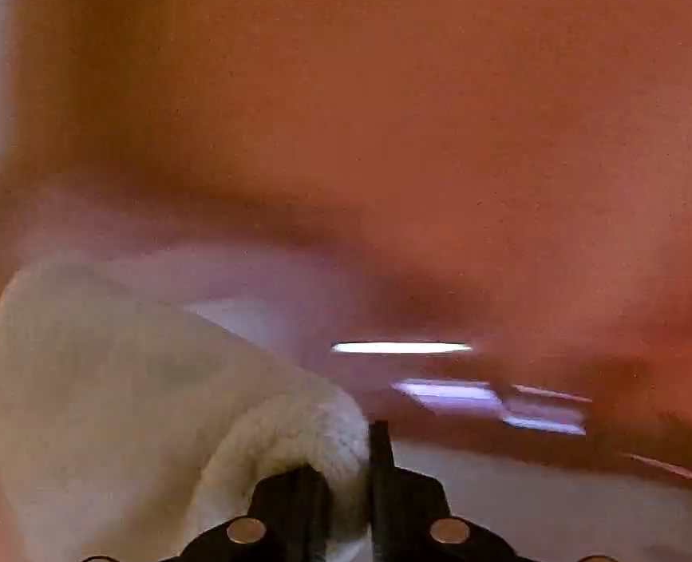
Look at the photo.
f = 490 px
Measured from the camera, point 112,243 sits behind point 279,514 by 20 cm.
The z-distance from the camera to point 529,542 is 26 cm.
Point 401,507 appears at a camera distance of 8 cm.
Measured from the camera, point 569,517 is 28 cm away.
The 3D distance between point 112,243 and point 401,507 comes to 26 cm.
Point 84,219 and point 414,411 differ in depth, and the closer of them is point 84,219.
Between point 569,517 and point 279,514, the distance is 28 cm.
